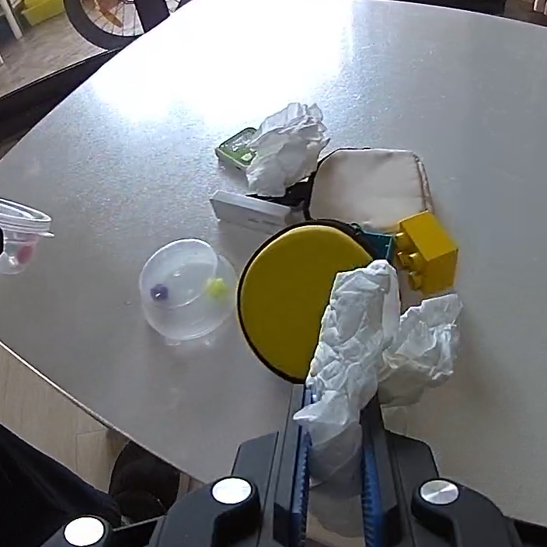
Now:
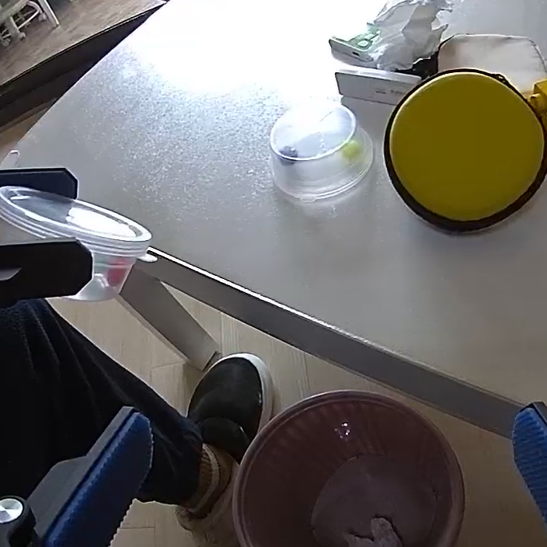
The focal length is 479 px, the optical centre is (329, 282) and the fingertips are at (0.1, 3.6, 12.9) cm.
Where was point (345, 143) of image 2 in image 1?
[210, 283]
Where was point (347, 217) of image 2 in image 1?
[211, 356]
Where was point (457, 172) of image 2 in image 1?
[301, 332]
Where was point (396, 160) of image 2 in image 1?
[246, 316]
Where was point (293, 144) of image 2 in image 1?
[163, 282]
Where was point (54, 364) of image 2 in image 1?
out of view
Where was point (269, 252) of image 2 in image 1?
[137, 389]
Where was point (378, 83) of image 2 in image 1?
[250, 213]
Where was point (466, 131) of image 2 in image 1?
[309, 294]
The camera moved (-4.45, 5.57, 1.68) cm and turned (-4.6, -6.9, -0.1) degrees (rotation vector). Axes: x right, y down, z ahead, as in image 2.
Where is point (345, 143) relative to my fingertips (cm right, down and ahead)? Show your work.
Match in image 1: (210, 283)
Lens distortion: small
With the camera's turn undone = (210, 283) rotated by (4.6, 6.9, 0.1) degrees = (270, 245)
Parallax in y = 245 - 143 = 102 px
Pixels from centre = 245 - 282 = -37 px
Depth = (focal length * move down - pixels from centre * move ahead) / parallax = (479 * 5.57 - (-37) * 1.68) / 102 = (2668.03 - (-62.16)) / 102 = 2730.19 / 102 = 26.8 cm
Right of the camera ~ 0.9 cm
Down from the camera ~ -8.0 cm
From the fingertips = (right, down, depth) - fingertips = (0.9, -8.0, 26.8) - (0.1, 3.6, 12.9) = (0.8, -11.6, 13.9) cm
Would closing now pinch that exact spot? no
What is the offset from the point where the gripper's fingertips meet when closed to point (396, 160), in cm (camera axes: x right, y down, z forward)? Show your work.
Match in image 1: (246, 316)
Lens distortion: small
With the camera's turn undone = (246, 316) rotated by (4.6, 6.9, 0.1) degrees = (305, 277)
Parallax in y = 277 - 160 = 117 px
Pixels from centre = 277 - 282 = -5 px
Depth = (focal length * move down - pixels from centre * move ahead) / parallax = (479 * 5.57 - (-5) * 1.68) / 117 = (2668.03 - (-8.4)) / 117 = 2676.43 / 117 = 22.9 cm
Right of the camera ~ 3.3 cm
Down from the camera ~ -6.0 cm
From the fingertips = (right, down, depth) - fingertips = (3.3, -6.0, 22.9) - (0.1, 3.6, 12.9) = (3.2, -9.6, 10.0) cm
Would closing now pinch that exact spot? no
